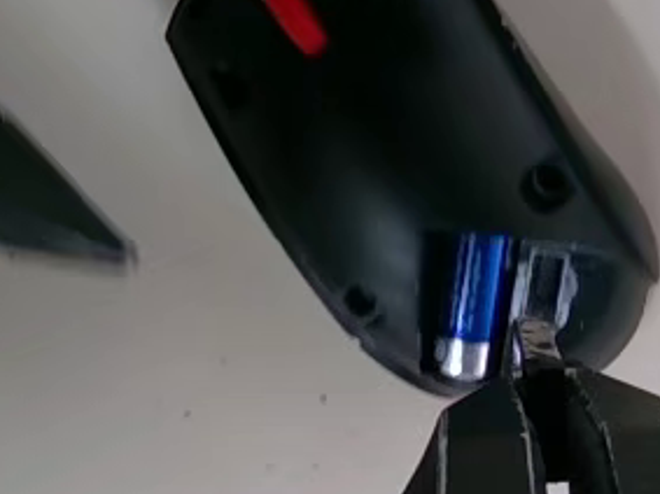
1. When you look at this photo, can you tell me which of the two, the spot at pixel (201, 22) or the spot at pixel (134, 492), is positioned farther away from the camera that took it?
The spot at pixel (134, 492).
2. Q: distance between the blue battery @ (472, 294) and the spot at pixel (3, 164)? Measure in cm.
About 7.9cm.
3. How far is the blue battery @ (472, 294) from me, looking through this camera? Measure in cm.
About 16.1cm.
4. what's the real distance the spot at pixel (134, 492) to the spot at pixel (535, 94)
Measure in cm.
About 13.8cm.
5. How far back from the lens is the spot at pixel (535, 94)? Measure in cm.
About 15.4cm.
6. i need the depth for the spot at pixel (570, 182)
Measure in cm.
About 15.4cm.
